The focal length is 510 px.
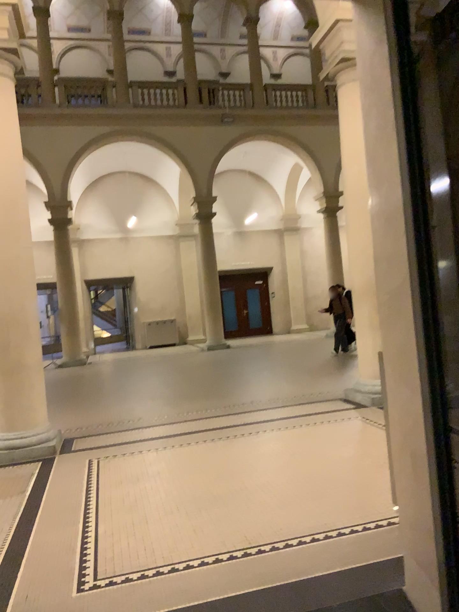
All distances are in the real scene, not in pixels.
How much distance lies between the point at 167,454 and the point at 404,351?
9.93 feet

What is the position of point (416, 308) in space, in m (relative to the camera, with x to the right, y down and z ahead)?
(0.57, 0.03, 1.53)

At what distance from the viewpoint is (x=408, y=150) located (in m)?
1.48

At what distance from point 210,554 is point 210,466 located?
4.79 feet

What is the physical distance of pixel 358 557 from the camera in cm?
259

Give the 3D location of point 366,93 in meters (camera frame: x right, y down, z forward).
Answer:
(0.58, -0.87, 2.16)

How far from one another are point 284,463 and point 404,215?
2967 mm

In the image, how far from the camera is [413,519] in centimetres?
238

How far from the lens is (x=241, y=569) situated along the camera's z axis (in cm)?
256

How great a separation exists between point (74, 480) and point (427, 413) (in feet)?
10.9

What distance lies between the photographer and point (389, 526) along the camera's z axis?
2848 mm

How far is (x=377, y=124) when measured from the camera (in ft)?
6.78

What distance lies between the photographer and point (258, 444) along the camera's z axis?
4715mm

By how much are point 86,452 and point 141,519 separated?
1.83 m

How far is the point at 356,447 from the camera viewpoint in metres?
4.34

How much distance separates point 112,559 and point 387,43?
277 centimetres

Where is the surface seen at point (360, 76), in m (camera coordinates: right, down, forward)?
(0.58, -0.97, 2.21)

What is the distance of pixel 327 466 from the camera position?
394cm
